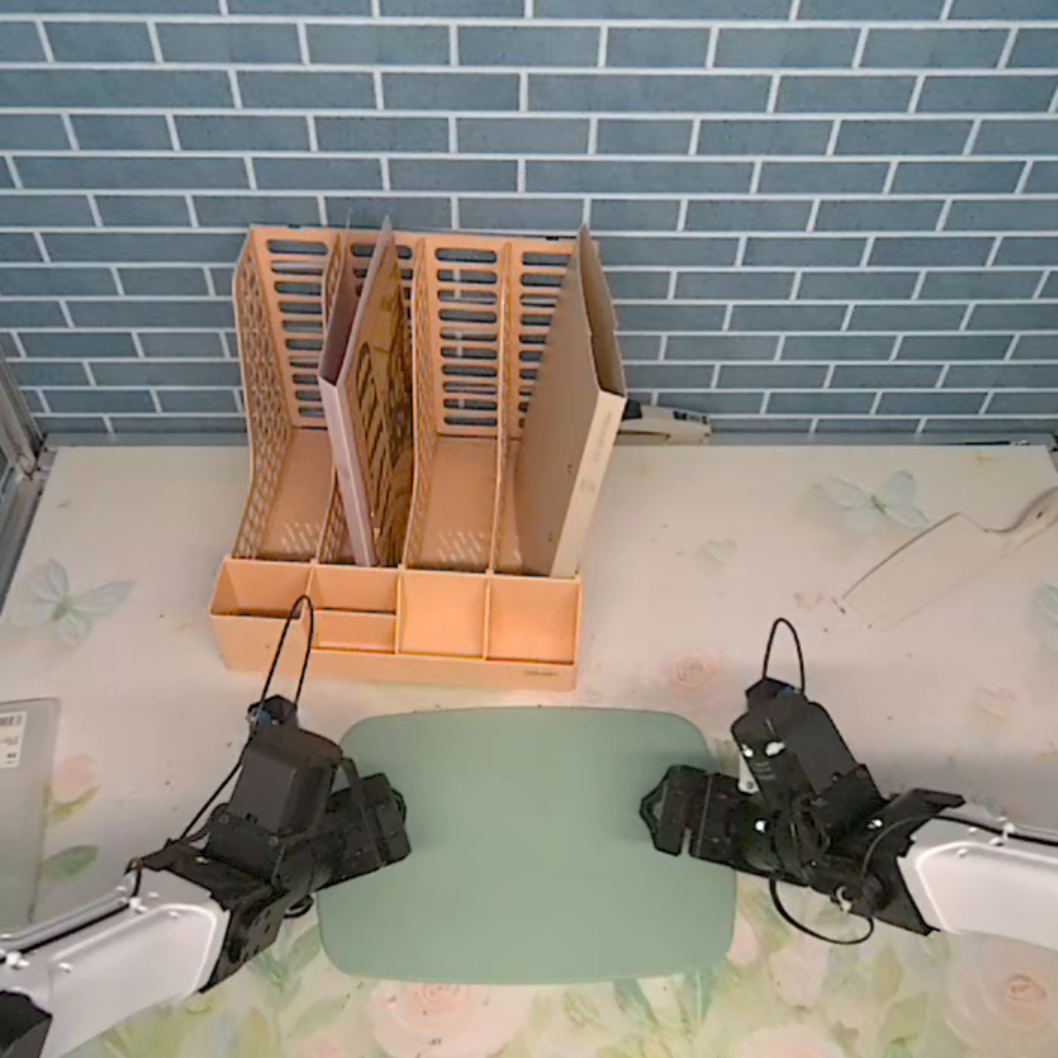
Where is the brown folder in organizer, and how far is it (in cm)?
(372, 456), 95.9 cm
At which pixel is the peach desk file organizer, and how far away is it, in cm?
(414, 465), 106.2 cm
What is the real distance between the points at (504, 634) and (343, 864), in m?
0.300
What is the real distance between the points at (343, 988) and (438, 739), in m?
0.232
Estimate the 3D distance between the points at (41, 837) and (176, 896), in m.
0.347
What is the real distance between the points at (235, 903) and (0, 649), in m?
0.545
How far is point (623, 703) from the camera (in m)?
1.024
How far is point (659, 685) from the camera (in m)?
1.043
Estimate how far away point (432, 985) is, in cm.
85.6
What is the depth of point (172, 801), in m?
0.960
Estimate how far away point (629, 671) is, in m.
1.049
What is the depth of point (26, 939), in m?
0.519
